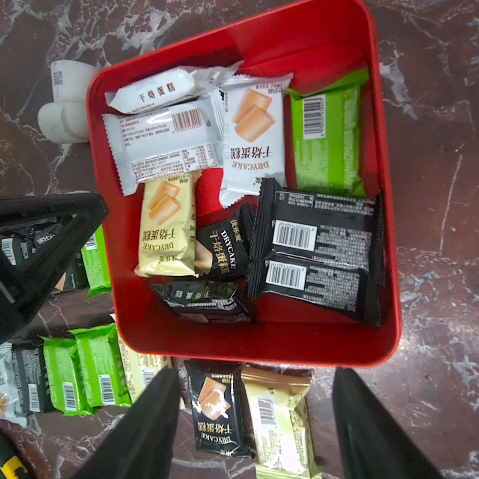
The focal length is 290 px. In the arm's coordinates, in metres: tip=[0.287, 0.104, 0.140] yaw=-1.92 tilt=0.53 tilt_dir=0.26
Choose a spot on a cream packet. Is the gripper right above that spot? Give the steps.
Cream packet: at (251, 96)
Going straight down, the gripper lands at: (305, 292)
Offset right in the picture ≈ -0.041 m
Offset up in the picture ≈ 0.128 m
Picture right, in the arm's axes = (cos(yaw), sin(yaw)) = (cos(-1.92), sin(-1.92)) = (-0.342, -0.940)
Picture up, in the arm's axes = (-sin(yaw), cos(yaw)) = (0.940, -0.342)
Move = offset right × picture right + offset up × picture up = -0.041 × (-0.342, -0.940) + 0.128 × (0.940, -0.342) = (0.134, -0.005) m
New position = tip + move = (0.287, 0.104) + (0.134, -0.005) = (0.421, 0.099) m
Distance to move = √(0.134² + (-0.005)²) = 0.134 m
Lined up (within 0.02 m)? 0.134 ≥ 0.02, so no
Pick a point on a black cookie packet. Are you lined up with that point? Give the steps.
Black cookie packet: at (317, 253)
Going straight down, the gripper lands at: (305, 292)
Offset right in the picture ≈ 0.008 m
Offset up in the picture ≈ 0.027 m
Picture right, in the arm's axes = (cos(yaw), sin(yaw)) = (cos(-1.92), sin(-1.92)) = (-0.342, -0.940)
Picture up, in the arm's axes = (-sin(yaw), cos(yaw)) = (0.940, -0.342)
Move = offset right × picture right + offset up × picture up = 0.008 × (-0.342, -0.940) + 0.027 × (0.940, -0.342) = (0.023, -0.017) m
New position = tip + move = (0.287, 0.104) + (0.023, -0.017) = (0.310, 0.087) m
Distance to move = √(0.023² + (-0.017)²) = 0.029 m
Lined up (within 0.02 m)? 0.029 ≥ 0.02, so no
